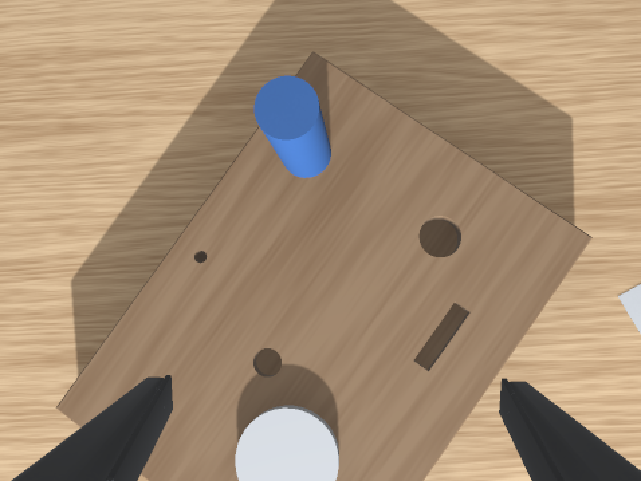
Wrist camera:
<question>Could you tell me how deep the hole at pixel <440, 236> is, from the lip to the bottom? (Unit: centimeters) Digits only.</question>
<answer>1.0</answer>
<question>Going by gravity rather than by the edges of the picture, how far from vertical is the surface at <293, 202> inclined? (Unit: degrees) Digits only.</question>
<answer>90</answer>
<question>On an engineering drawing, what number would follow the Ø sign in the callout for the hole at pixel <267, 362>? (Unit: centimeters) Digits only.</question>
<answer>1.0</answer>
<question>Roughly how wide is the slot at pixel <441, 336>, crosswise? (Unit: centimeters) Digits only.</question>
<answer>0.6</answer>
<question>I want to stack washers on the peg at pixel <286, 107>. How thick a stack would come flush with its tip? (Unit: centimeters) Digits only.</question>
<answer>5.6</answer>
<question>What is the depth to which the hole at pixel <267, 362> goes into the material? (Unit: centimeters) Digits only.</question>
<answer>0.6</answer>
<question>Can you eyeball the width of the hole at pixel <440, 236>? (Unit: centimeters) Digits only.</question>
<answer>1.5</answer>
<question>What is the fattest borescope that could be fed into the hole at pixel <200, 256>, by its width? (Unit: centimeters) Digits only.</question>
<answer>0.5</answer>
